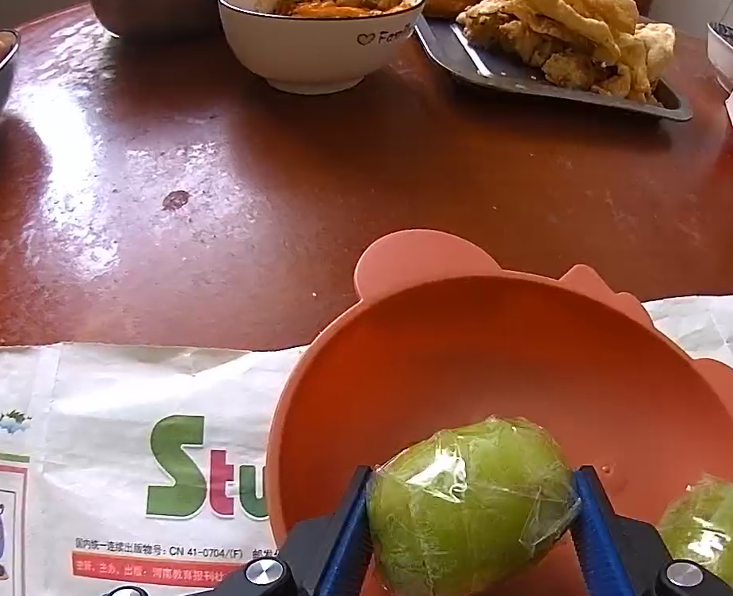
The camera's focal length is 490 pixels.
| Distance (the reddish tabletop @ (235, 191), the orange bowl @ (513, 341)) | 0.135 metres |
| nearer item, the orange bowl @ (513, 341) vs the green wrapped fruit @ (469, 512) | the green wrapped fruit |
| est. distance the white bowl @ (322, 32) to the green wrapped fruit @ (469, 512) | 0.211 metres |
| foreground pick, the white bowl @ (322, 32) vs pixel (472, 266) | pixel (472, 266) |
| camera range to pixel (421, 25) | 0.296 metres |
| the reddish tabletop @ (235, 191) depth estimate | 0.210 metres |
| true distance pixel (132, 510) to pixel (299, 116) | 0.202 metres |
